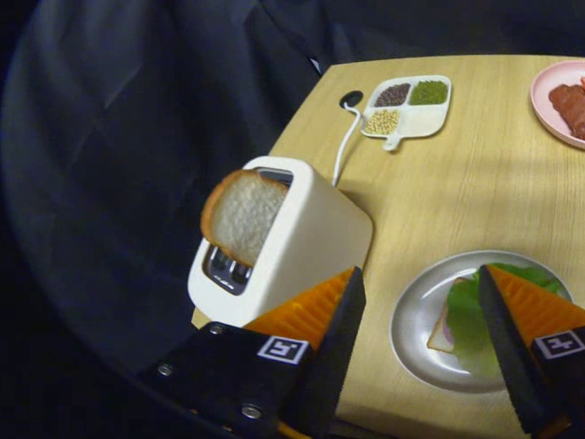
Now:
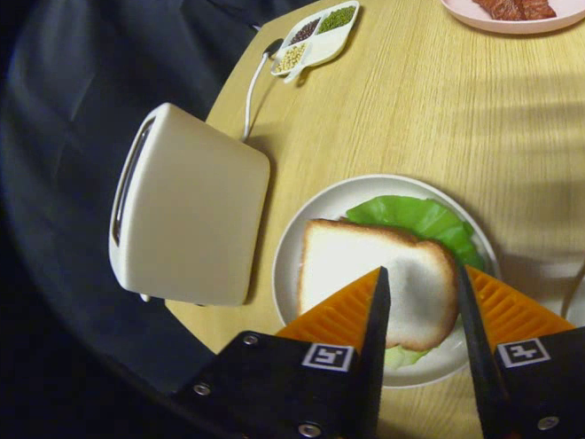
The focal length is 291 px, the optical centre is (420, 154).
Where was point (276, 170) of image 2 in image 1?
[376, 229]
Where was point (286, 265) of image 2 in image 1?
[400, 314]
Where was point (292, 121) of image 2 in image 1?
[390, 187]
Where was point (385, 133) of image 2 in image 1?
[485, 215]
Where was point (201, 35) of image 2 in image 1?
[259, 56]
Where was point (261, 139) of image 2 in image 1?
[354, 196]
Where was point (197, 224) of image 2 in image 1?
[321, 278]
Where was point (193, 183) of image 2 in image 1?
[326, 242]
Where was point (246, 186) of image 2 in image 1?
[358, 244]
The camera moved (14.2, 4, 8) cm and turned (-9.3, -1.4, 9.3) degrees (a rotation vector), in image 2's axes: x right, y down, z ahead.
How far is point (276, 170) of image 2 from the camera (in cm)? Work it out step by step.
Same point in image 1: (376, 229)
Lens distortion: too large to triangulate
Estimated depth: about 33.6 cm
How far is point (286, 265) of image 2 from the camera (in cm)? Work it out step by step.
Same point in image 1: (400, 314)
Lens distortion: too large to triangulate
Estimated depth: about 23.6 cm
